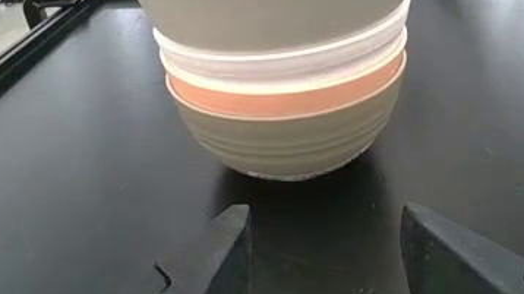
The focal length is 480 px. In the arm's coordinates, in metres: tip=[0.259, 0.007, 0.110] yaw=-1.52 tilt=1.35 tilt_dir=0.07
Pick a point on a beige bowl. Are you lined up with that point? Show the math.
Beige bowl: at (289, 10)
Where the gripper would land, going straight down: below the picture
Gap right in the picture: about -0.007 m
Gap up in the picture: about 0.127 m
Picture right, in the arm's axes = (cos(yaw), sin(yaw)) = (cos(-1.52), sin(-1.52)) = (0.051, -0.999)
Picture up, in the arm's axes = (-sin(yaw), cos(yaw)) = (0.999, 0.051)
Move = gap right * picture right + gap up * picture up = -0.007 * (0.051, -0.999) + 0.127 * (0.999, 0.051) = (0.127, 0.013) m
Goal = tip + move = (0.259, 0.007) + (0.127, 0.013) = (0.386, 0.020) m
Length of the move = sqrt(0.127^2 + 0.013^2) = 0.128 m
Lined up (within 0.02 m)? 0.128 >= 0.02, so no
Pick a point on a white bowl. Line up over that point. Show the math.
White bowl: at (253, 70)
Where the gripper would land, going straight down: below the picture
Gap right in the picture: about -0.027 m
Gap up in the picture: about 0.136 m
Picture right, in the arm's axes = (cos(yaw), sin(yaw)) = (cos(-1.52), sin(-1.52)) = (0.051, -0.999)
Picture up, in the arm's axes = (-sin(yaw), cos(yaw)) = (0.999, 0.051)
Move = gap right * picture right + gap up * picture up = -0.027 * (0.051, -0.999) + 0.136 * (0.999, 0.051) = (0.134, 0.034) m
Goal = tip + move = (0.259, 0.007) + (0.134, 0.034) = (0.393, 0.041) m
Length of the move = sqrt(0.134^2 + 0.034^2) = 0.138 m
Lined up before the move (within 0.02 m)? 0.138 >= 0.02, so no
